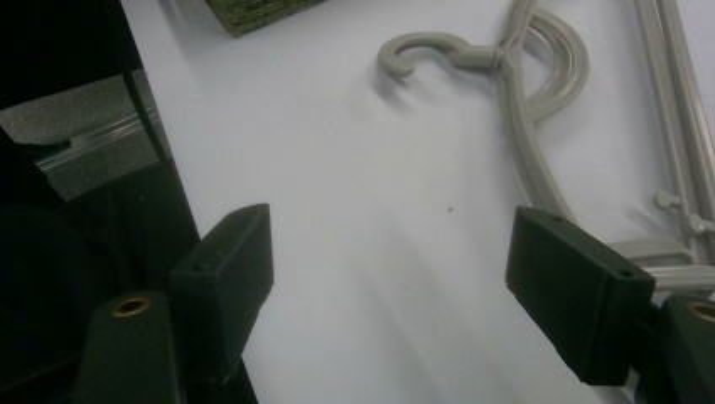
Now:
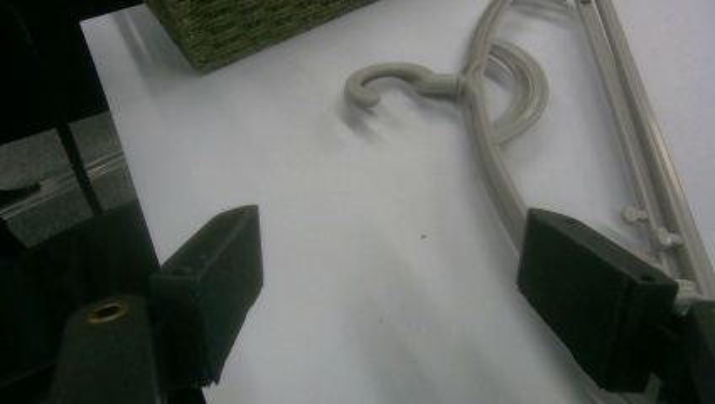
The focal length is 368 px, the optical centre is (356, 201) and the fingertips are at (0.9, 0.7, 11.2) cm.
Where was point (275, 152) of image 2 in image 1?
[306, 120]
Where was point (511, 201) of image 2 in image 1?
[542, 181]
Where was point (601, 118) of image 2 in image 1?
[642, 98]
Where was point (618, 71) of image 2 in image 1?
[665, 48]
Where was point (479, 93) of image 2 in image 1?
[516, 67]
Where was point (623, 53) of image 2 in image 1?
[673, 27]
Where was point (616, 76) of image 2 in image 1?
[663, 53]
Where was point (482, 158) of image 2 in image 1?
[515, 135]
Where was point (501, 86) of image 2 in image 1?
[539, 61]
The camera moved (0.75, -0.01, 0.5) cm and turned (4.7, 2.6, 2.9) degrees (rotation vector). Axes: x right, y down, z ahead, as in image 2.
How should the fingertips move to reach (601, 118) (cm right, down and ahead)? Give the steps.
Same point in image 1: (642, 98)
Lens distortion: small
With the camera's turn undone = (642, 98) rotated by (-4.7, -2.6, -2.9) degrees = (606, 120)
Shift in x = 606 - 601 = 5 px, too small to triangulate
Depth by eye ≈ 24.7 cm
Right of the camera ≈ 16.6 cm
Down from the camera ≈ -5.7 cm
Offset = (right, down, depth) - fingertips = (16.6, -5.7, 24.7) - (0.9, 0.7, 11.2) = (15.7, -6.4, 13.5) cm
Between the fingers? no
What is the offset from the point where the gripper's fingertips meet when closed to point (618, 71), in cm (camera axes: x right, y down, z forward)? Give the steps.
Same point in image 1: (665, 48)
Lens distortion: small
With the camera's turn undone = (665, 48) rotated by (-4.7, -2.6, -2.9) degrees = (622, 73)
Shift in x = 622 - 618 = 4 px, too small to triangulate
Depth by eye ≈ 25.9 cm
Right of the camera ≈ 18.6 cm
Down from the camera ≈ -9.3 cm
Offset = (right, down, depth) - fingertips = (18.6, -9.3, 25.9) - (0.9, 0.7, 11.2) = (17.7, -10.0, 14.7) cm
Between the fingers? no
